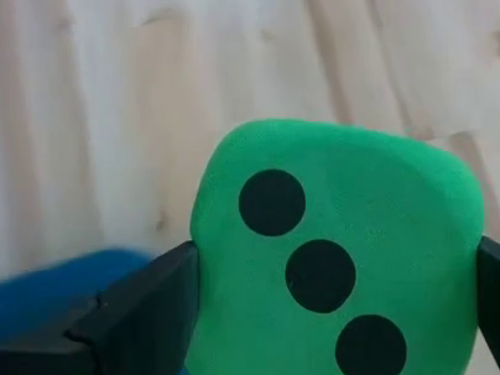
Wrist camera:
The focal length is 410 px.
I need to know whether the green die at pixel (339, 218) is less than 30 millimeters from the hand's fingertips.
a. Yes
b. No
a
